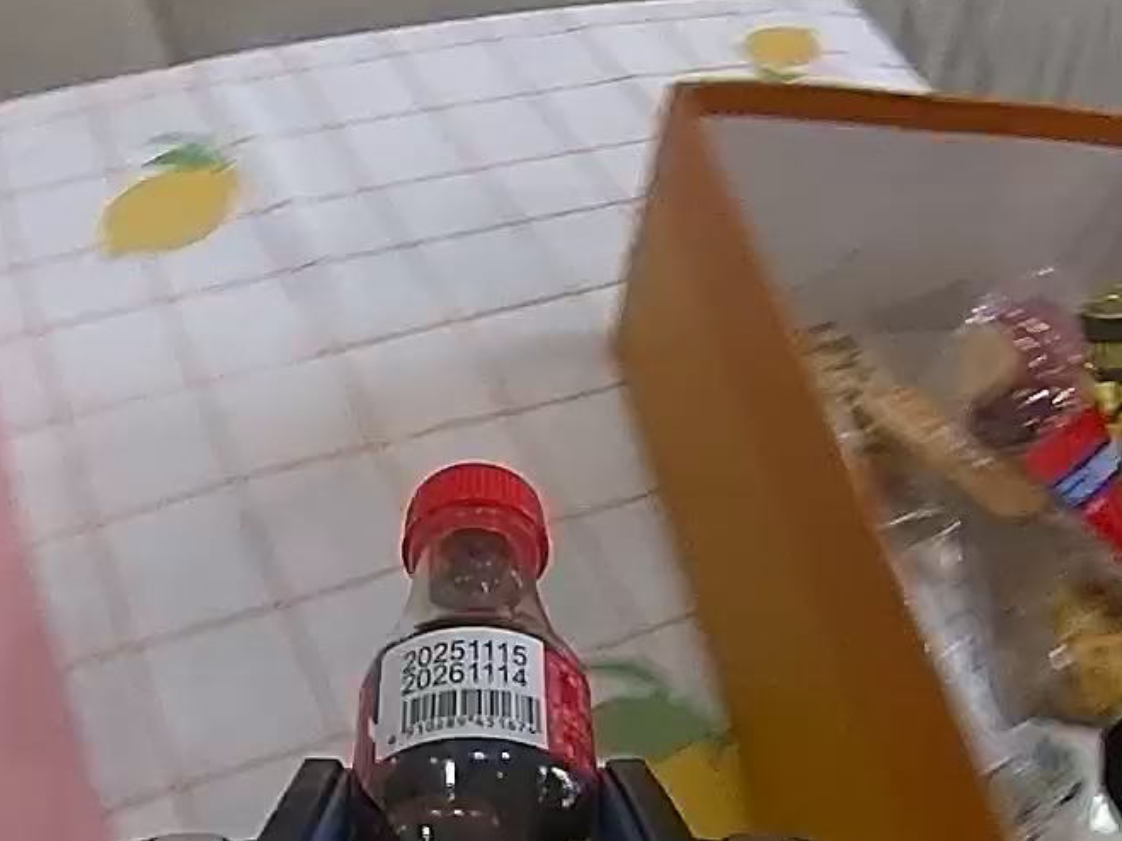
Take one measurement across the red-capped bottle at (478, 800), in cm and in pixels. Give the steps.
Real size ≈ 2.4 cm
Opposite edges: (372, 800), (593, 800)
Size in the image = 593 - 372 = 221 px
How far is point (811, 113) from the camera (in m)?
0.403
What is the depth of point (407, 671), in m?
0.147
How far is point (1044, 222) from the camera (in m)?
0.455
